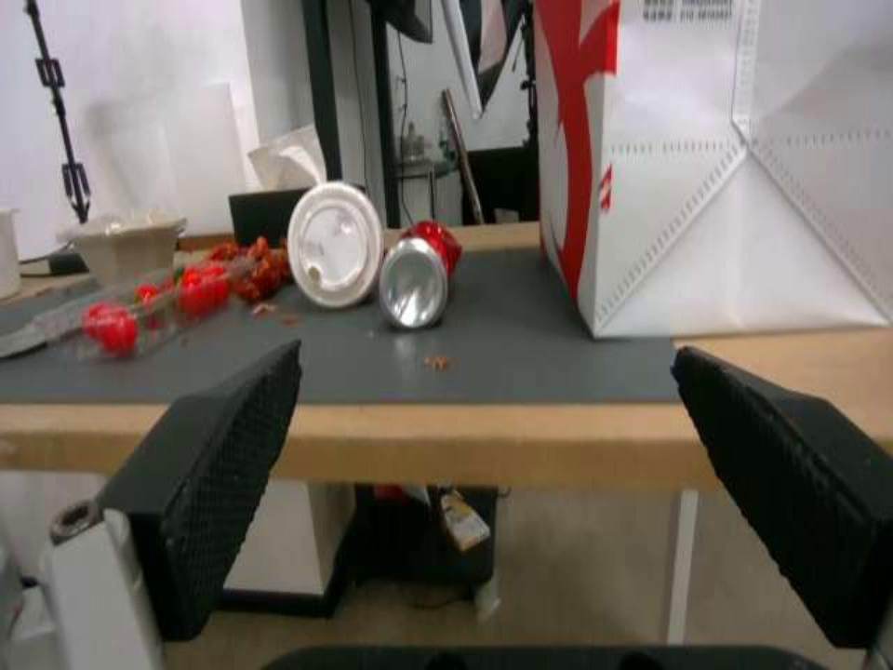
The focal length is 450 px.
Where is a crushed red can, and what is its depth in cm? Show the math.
Pixel: (419, 263)
Edges: (382, 264), (448, 283)
Apparent span = √((448 − 382)² + (283 − 264)²) = 69 px
True span ≈ 5.3 cm
Depth = focal length × true span ÷ apparent span = 450 × 5.3 ÷ 69 = 34.6 cm
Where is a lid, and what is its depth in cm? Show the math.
Pixel: (336, 240)
Edges: (287, 245), (382, 245)
Apparent span = 382 − 287 = 95 px
True span ≈ 8.9 cm
Depth = focal length × true span ÷ apparent span = 450 × 8.9 ÷ 95 = 42.2 cm
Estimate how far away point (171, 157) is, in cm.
90.1
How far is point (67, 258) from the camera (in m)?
0.789
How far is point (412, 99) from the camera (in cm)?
281.7
